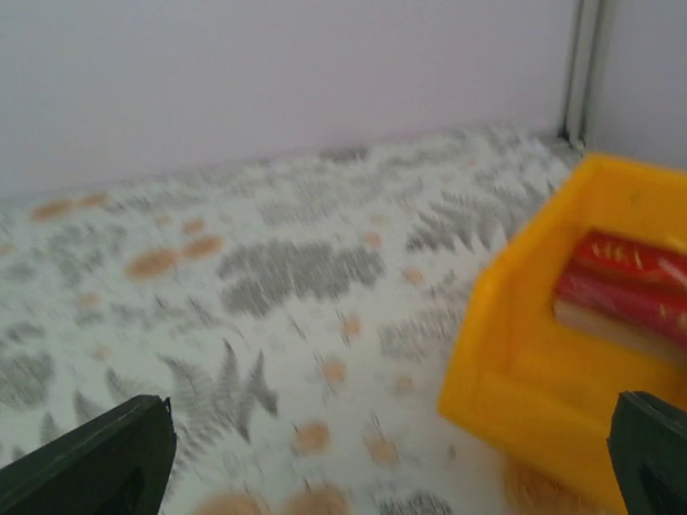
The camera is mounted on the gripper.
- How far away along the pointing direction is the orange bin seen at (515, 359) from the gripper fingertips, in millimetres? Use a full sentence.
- In the gripper's forward direction, the gap from the tips to the orange bin measures 142 mm.
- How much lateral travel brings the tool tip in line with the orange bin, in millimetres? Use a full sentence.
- Compared with the fingertips, the orange bin sits off to the side by 66 mm right.
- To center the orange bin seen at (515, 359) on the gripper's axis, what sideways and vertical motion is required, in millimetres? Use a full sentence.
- In the end effector's frame, pointing the fingers straight at the orange bin seen at (515, 359) calls for a shift of 66 mm right and 94 mm down.
